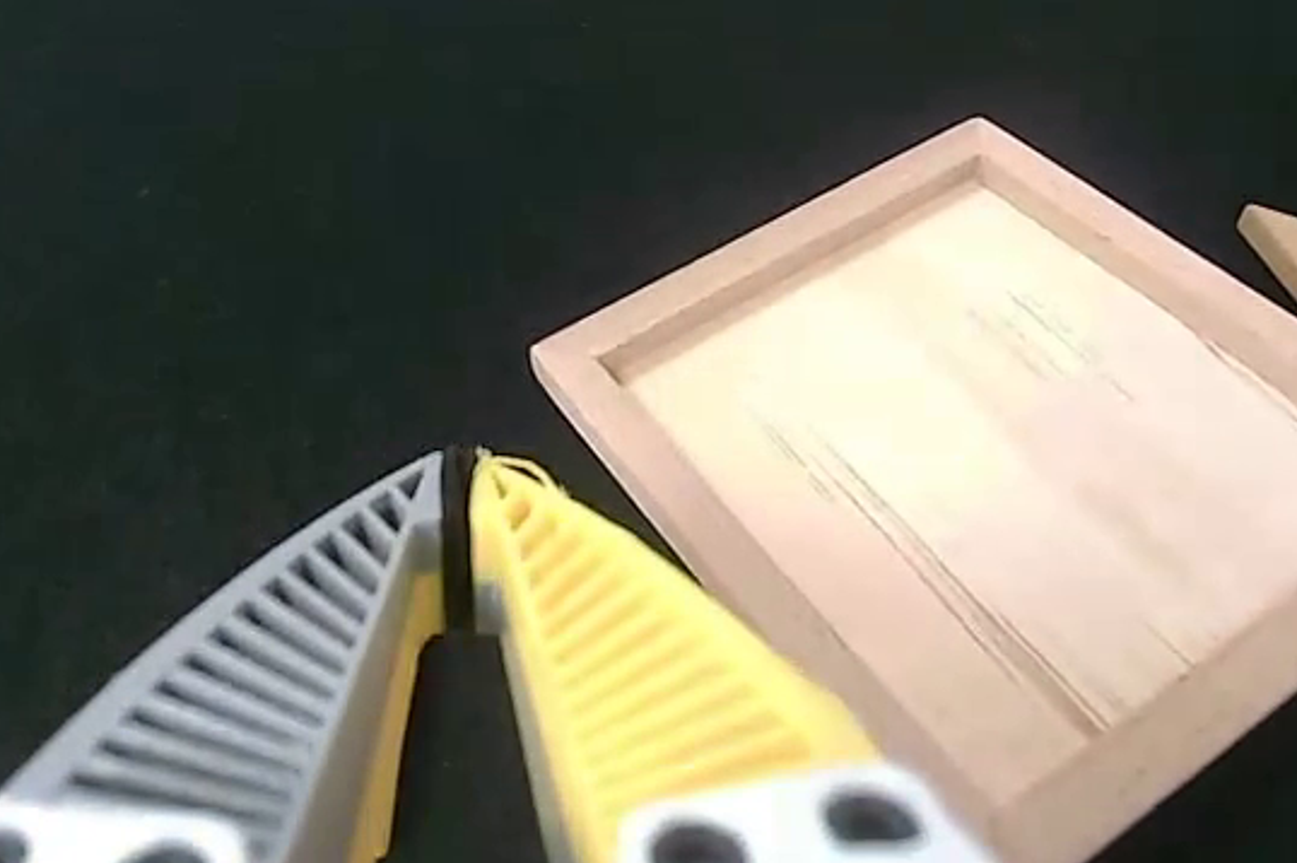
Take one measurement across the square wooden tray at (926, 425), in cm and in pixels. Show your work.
Real size ≈ 12.0 cm
Opposite edges: (803, 205), (1236, 738)
Apparent size = √((1236 − 803)² + (738 − 205)²) = 687 px
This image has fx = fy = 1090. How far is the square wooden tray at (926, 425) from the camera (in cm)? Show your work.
Depth = focal length × real size / apparent size = 1090 × 12.0 / 687 = 19.0 cm
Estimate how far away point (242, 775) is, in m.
0.080
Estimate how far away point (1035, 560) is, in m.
0.188
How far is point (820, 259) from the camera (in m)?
0.231
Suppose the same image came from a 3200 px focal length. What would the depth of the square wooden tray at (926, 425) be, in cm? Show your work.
Depth = focal length × real size / apparent size = 3200 × 12.0 / 687 = 55.9 cm
